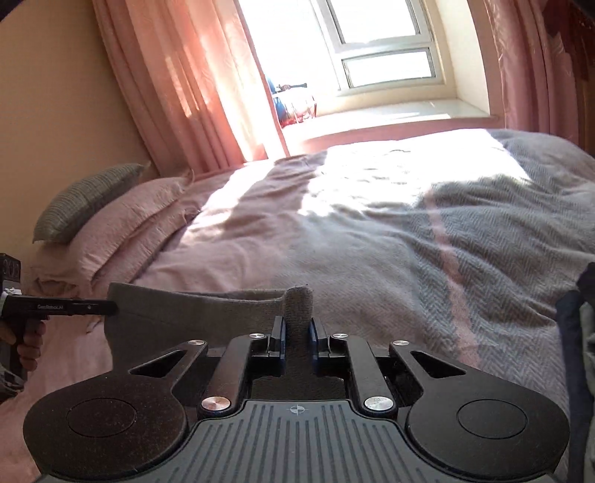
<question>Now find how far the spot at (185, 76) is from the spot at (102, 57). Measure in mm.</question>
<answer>721mm.</answer>
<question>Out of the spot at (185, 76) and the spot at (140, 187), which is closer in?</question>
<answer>The spot at (140, 187).</answer>
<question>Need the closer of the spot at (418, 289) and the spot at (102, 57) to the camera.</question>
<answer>The spot at (418, 289).</answer>
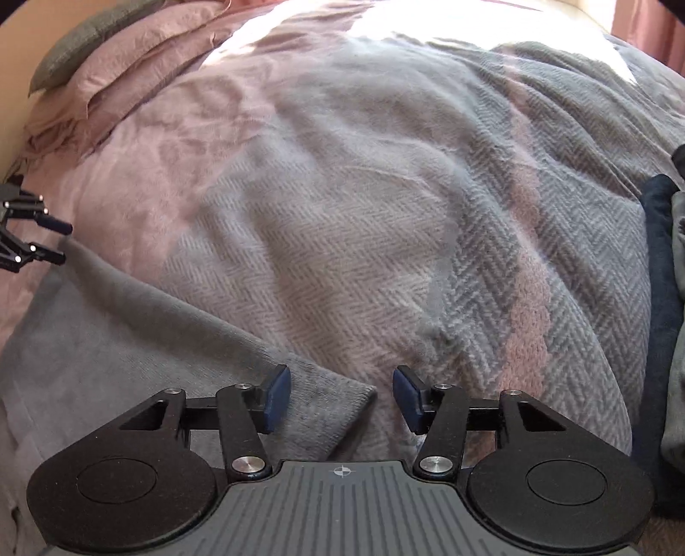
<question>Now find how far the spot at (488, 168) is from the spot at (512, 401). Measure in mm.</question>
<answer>228mm.</answer>
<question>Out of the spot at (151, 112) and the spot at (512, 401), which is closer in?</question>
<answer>The spot at (512, 401).</answer>
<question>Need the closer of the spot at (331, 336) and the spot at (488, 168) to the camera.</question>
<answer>The spot at (331, 336).</answer>
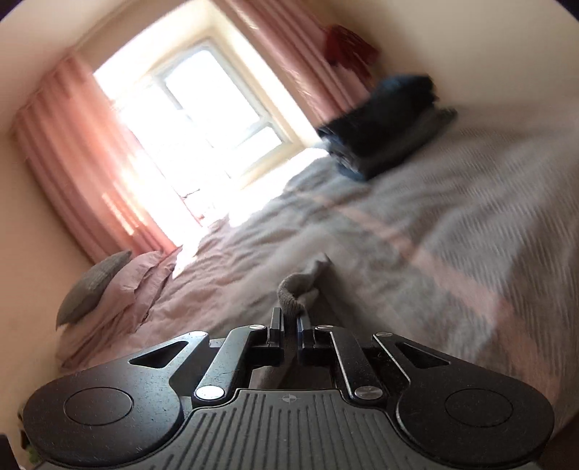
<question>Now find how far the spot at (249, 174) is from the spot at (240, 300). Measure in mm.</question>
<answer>2488mm.</answer>
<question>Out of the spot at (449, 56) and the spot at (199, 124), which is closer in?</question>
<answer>The spot at (449, 56).</answer>
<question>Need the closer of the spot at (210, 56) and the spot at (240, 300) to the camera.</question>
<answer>The spot at (240, 300).</answer>
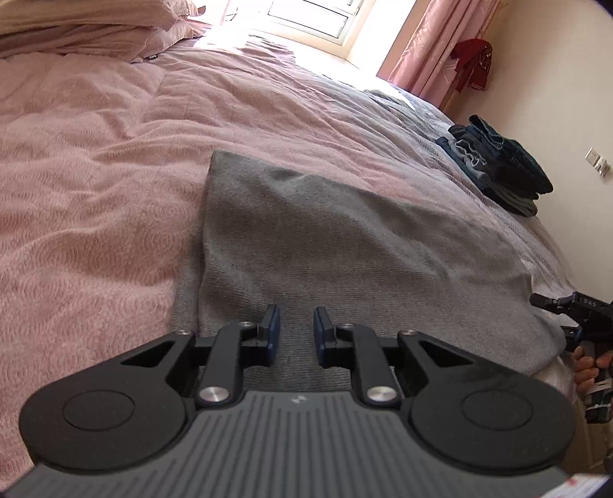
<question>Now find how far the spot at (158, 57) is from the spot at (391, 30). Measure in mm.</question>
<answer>1888mm.</answer>
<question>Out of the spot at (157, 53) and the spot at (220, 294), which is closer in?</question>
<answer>The spot at (220, 294).</answer>
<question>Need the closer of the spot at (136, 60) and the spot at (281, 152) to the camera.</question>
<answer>The spot at (281, 152).</answer>
